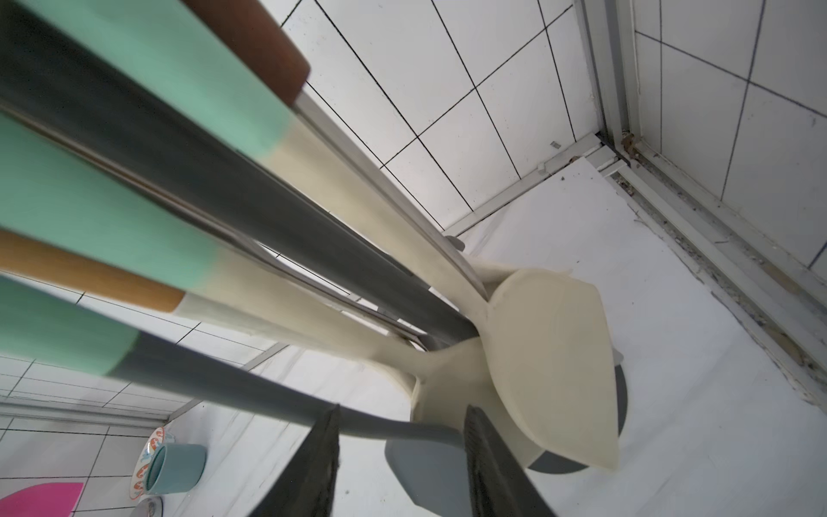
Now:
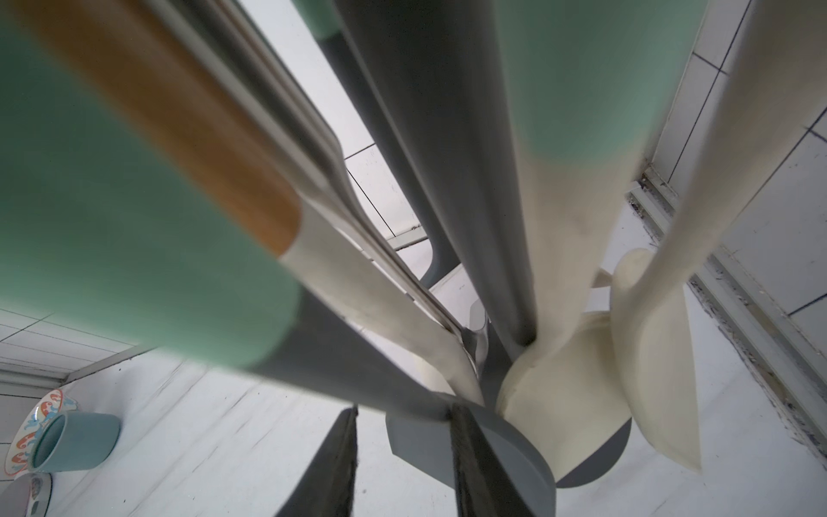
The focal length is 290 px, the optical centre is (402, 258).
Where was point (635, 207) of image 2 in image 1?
[624, 186]
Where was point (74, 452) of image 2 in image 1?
[174, 476]
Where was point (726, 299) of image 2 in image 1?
[725, 262]
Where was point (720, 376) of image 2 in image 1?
[718, 343]
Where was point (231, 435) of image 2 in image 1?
[286, 452]
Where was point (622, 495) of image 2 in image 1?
[625, 476]
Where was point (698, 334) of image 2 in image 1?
[692, 303]
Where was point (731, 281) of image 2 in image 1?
[740, 242]
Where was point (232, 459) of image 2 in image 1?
hidden
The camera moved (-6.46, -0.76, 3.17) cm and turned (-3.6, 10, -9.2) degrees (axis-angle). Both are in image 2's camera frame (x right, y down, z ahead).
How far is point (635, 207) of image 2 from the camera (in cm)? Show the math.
Match in image 1: (624, 186)
Lens distortion: small
Corrected for the turn = (624, 186) rotated by (3.6, -10, 9.2) degrees = (564, 205)
Shift in x = 564 - 635 = -71 px
Pixels from centre = 564 - 402 = 162 px
Depth = (focal length * move right - pixels from centre * move ahead) / shift = (290 * (-6.46) - 162 * 3.17) / (-71) = (-1873.4 - 513.54) / (-71) = -2386.94 / (-71) = 33.6 cm
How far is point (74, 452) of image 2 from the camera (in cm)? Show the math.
Match in image 1: (174, 476)
Lens distortion: small, but non-square pixels can throw off triangulation
Depth by eye: about 42.7 cm
